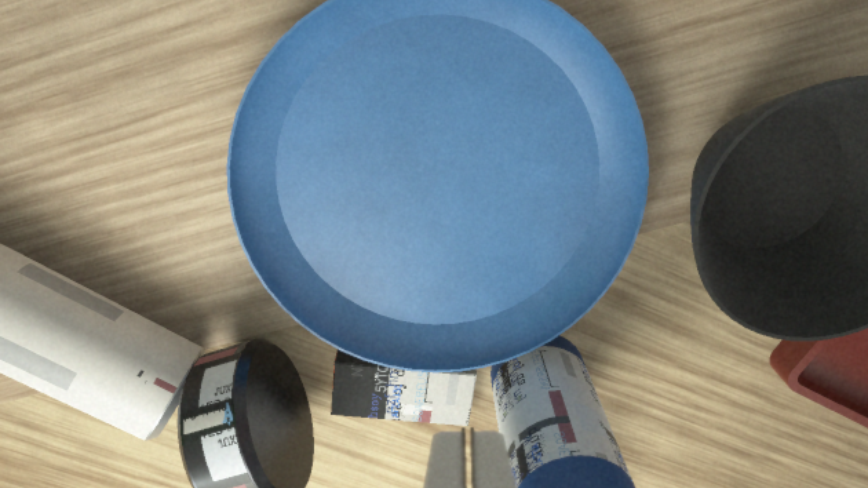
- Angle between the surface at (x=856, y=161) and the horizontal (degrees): 67
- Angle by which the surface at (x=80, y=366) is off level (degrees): 25
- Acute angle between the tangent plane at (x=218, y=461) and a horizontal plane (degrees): 19
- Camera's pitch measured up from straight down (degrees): 24
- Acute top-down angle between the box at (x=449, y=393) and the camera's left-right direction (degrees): 6
